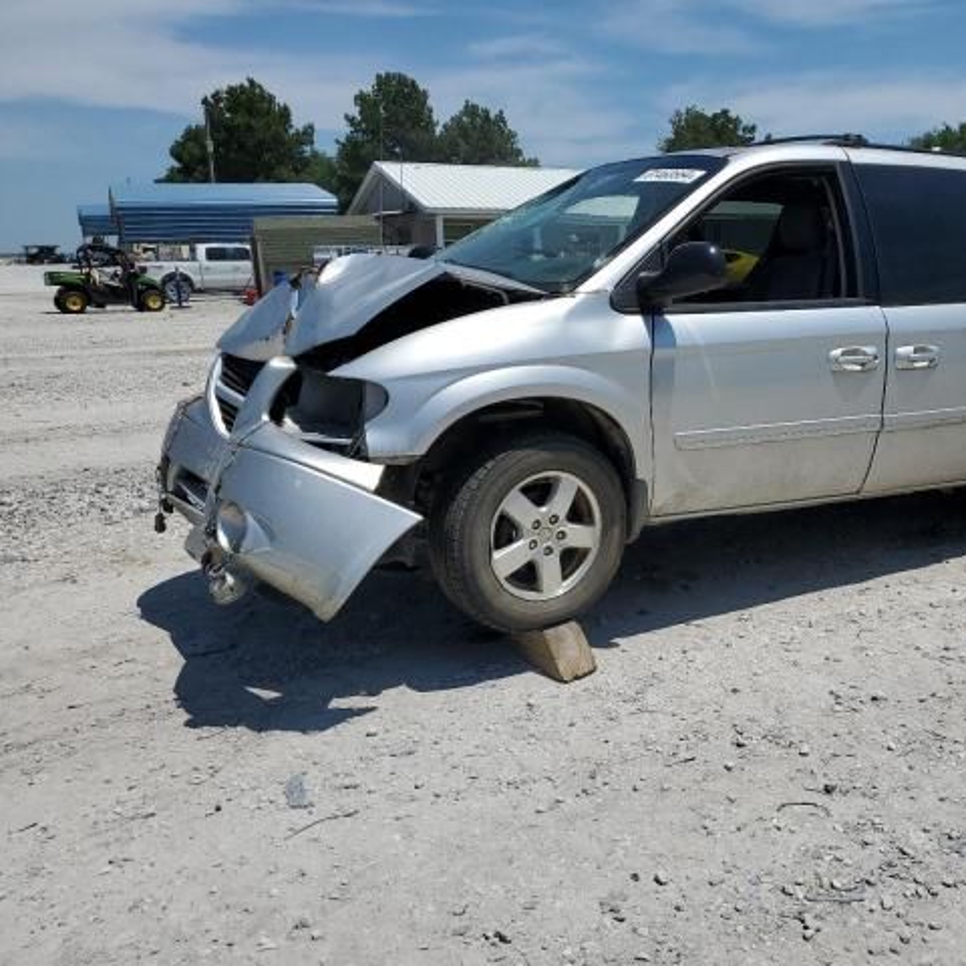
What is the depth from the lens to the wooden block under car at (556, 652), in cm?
403.5
